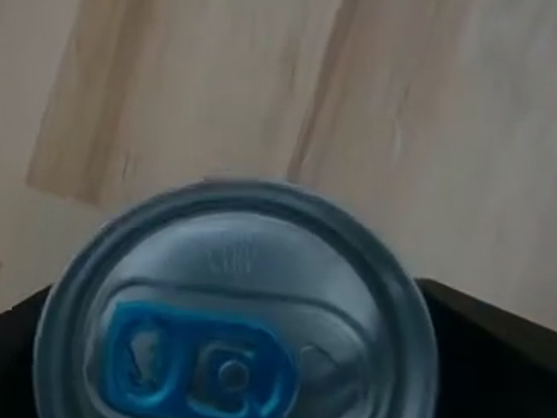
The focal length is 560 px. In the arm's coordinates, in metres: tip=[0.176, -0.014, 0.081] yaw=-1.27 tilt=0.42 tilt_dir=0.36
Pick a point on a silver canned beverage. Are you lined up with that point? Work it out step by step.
Silver canned beverage: at (235, 367)
Spot straight below the gripper: (258, 309)
Error right in the picture ≈ -0.005 m
Error up in the picture ≈ -0.004 m
Picture right, in the arm's axes = (cos(yaw), sin(yaw)) = (cos(-1.27), sin(-1.27)) = (0.296, -0.955)
Picture up, in the arm's axes = (-sin(yaw), cos(yaw)) = (0.955, 0.296)
Move = error right × picture right + error up × picture up = -0.005 × (0.296, -0.955) + (-0.004) × (0.955, 0.296) = (-0.005, 0.004) m
New position = tip + move = (0.176, -0.014) + (-0.005, 0.004) = (0.171, -0.010) m
Distance to move = √((-0.005)² + 0.004²) = 0.006 m
Lined up (within 0.02 m)? 0.006 < 0.02, so yes
